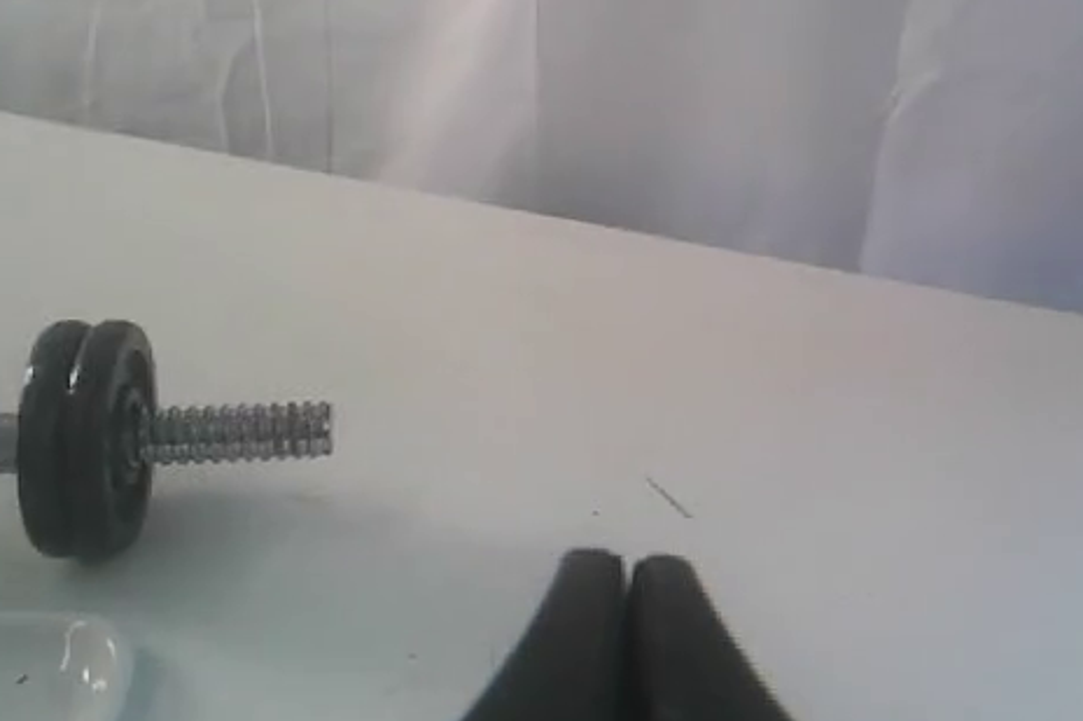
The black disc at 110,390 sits 0.42 meters from the camera.
